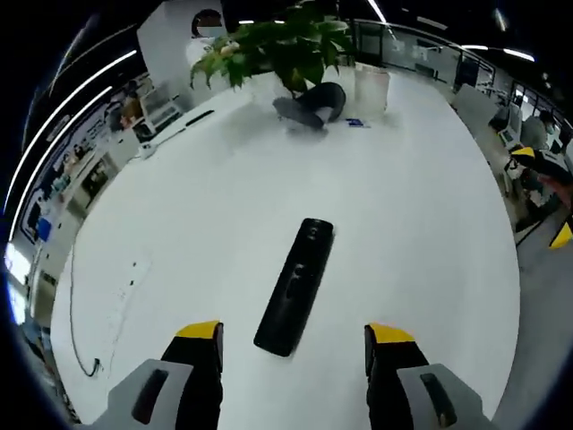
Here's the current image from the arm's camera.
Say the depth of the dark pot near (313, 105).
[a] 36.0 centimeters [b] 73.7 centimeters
[a]
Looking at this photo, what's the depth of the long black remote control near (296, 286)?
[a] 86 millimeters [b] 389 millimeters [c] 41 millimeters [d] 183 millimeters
[d]
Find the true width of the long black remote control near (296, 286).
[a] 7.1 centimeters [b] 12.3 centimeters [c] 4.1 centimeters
[c]
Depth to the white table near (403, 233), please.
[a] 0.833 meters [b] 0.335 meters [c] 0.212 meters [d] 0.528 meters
[c]
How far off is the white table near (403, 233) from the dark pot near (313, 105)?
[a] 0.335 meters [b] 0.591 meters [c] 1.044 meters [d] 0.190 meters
[a]
